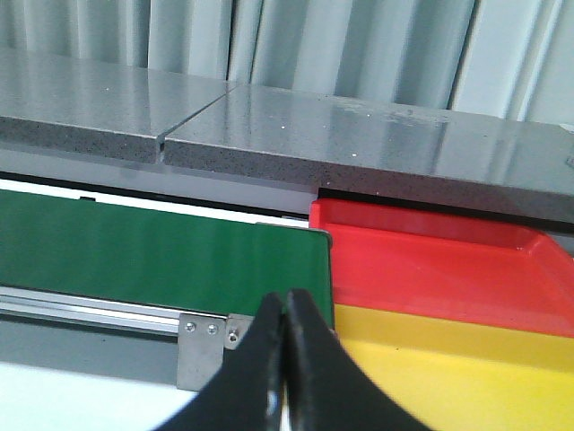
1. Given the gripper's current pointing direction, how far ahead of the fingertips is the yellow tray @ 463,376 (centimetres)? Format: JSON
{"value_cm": 20.5}
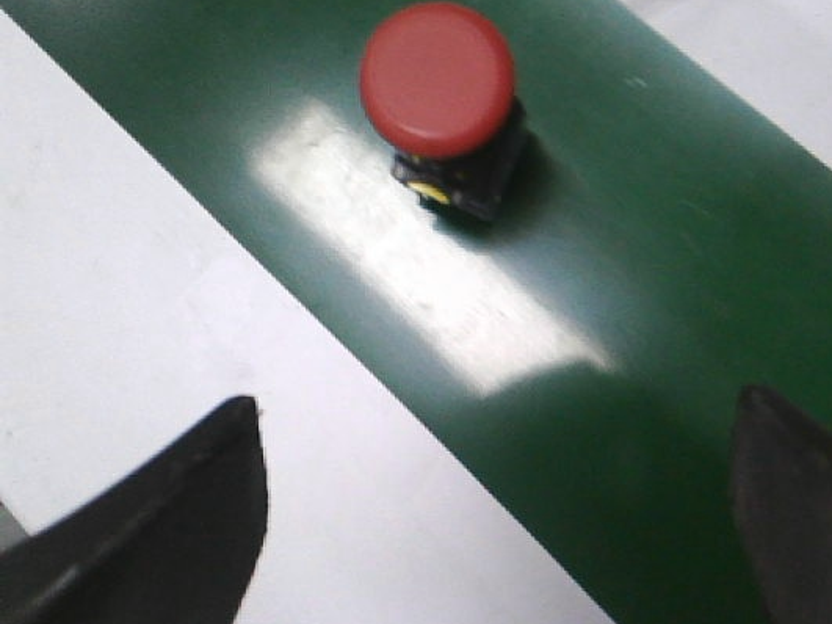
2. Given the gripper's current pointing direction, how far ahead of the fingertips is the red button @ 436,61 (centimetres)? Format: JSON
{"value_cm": 9.5}
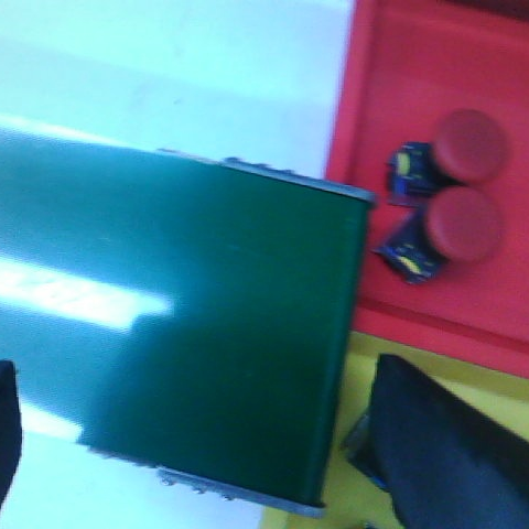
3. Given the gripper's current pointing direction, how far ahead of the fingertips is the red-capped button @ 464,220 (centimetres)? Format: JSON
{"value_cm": 15.9}
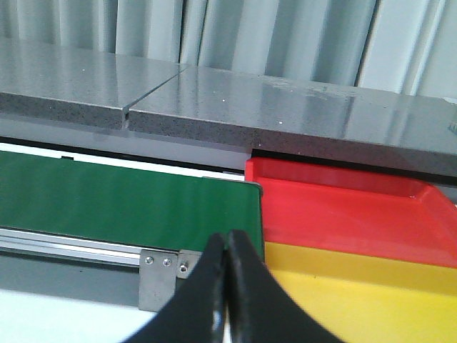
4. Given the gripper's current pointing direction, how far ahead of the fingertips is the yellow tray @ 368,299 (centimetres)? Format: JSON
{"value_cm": 20.5}
